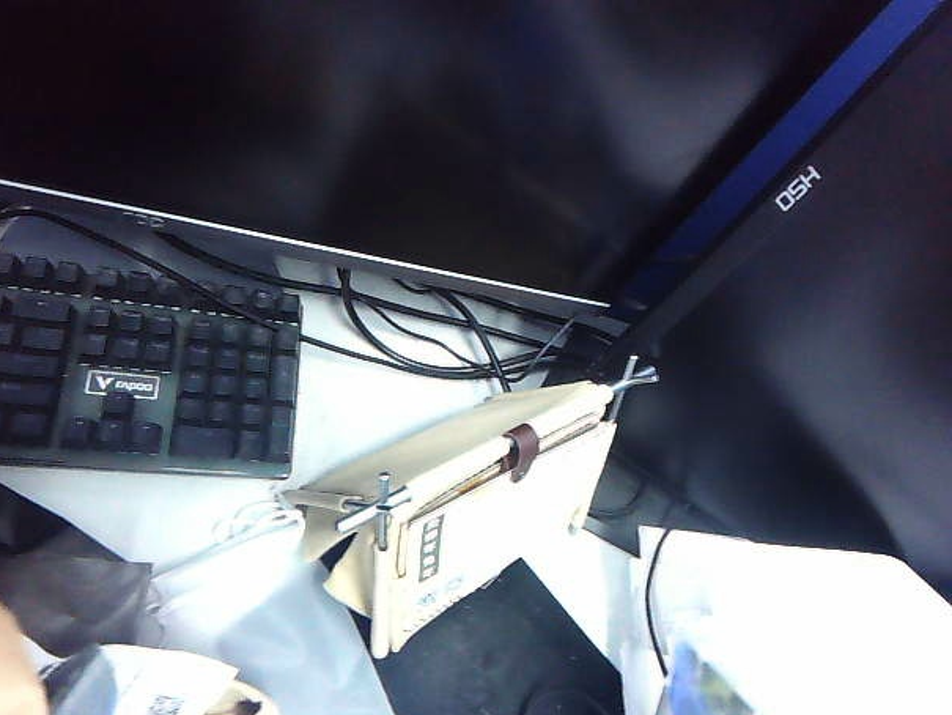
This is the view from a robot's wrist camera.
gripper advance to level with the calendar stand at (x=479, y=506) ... 270mm
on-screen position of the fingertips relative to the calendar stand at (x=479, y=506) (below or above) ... below
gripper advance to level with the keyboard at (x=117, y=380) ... 333mm
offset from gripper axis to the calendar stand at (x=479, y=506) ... 16mm to the right, 216mm down
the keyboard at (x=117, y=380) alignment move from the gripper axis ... 221mm to the left, 167mm down
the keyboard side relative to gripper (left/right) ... left
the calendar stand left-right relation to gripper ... right
